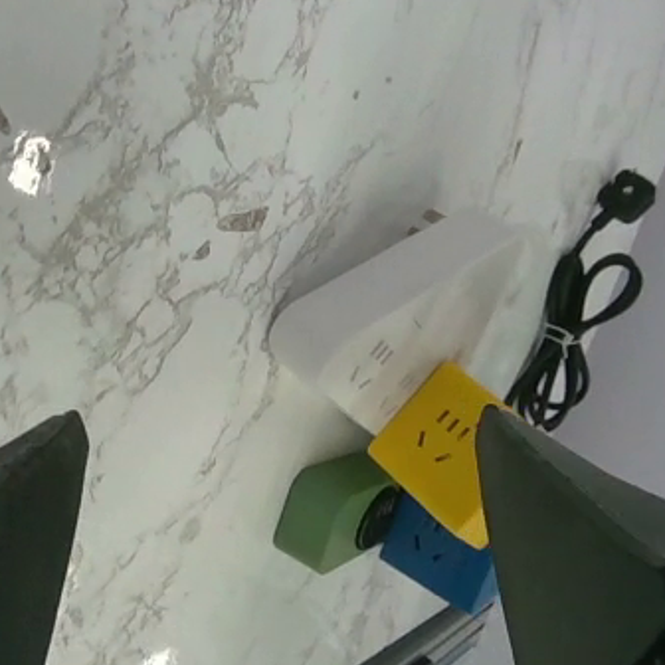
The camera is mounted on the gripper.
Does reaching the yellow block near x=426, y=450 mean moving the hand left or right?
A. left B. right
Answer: B
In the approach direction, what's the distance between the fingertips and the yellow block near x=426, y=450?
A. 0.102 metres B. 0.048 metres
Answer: A
